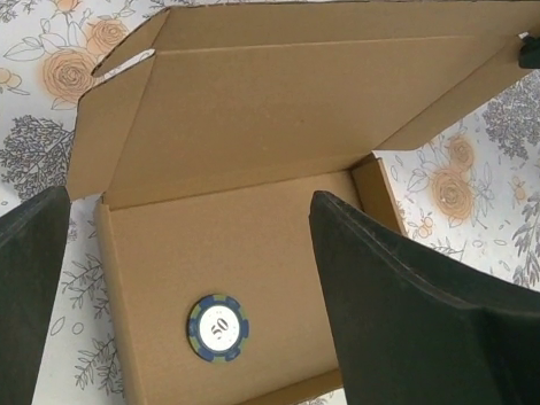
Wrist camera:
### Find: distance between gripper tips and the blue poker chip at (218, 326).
18.1 cm

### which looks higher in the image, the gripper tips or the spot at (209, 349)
the gripper tips

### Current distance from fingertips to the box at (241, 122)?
9.6 cm

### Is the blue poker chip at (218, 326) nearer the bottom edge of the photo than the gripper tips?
yes

